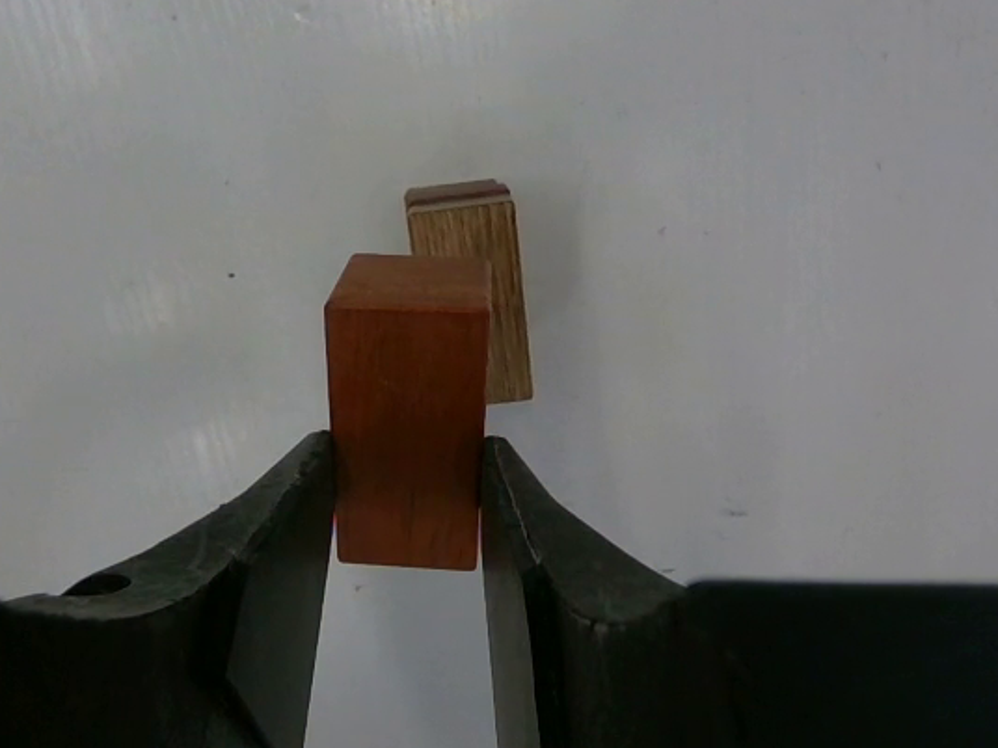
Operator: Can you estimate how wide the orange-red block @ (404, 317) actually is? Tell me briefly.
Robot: The breadth of the orange-red block @ (404, 317) is about 3.0 cm.
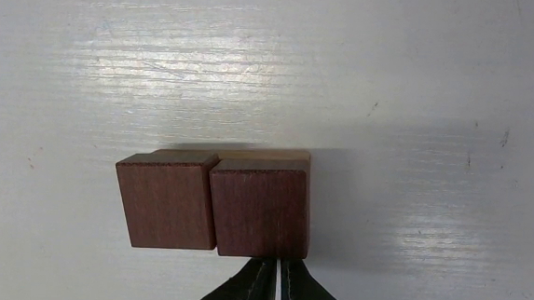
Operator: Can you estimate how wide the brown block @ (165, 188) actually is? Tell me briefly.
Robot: The breadth of the brown block @ (165, 188) is about 2.9 cm.
